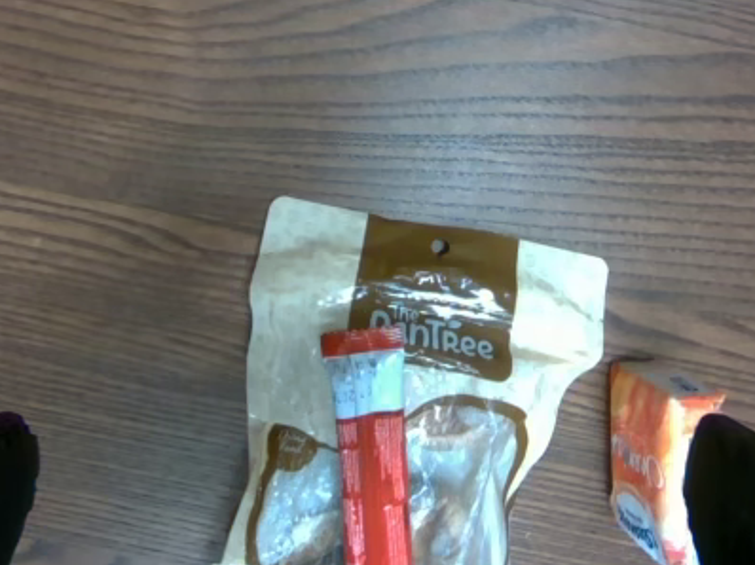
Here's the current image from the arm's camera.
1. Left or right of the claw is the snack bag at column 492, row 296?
right
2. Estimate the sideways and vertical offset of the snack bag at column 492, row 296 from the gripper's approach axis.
right 6.0 cm, then down 7.0 cm
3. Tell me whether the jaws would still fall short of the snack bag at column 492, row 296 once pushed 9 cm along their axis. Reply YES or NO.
YES
